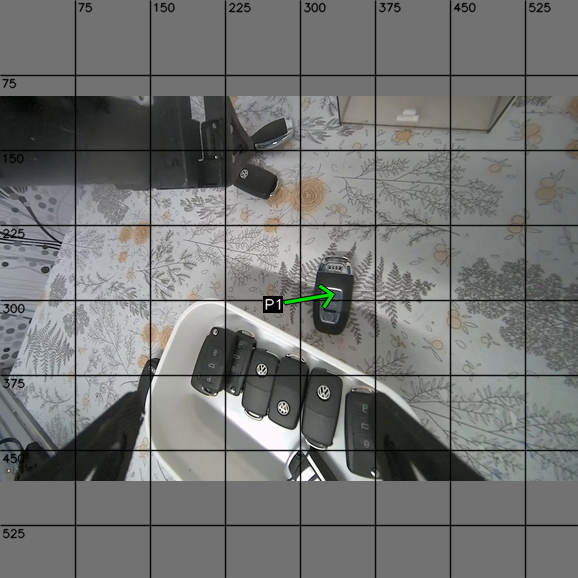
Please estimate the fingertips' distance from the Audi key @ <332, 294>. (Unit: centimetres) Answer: 17.6cm
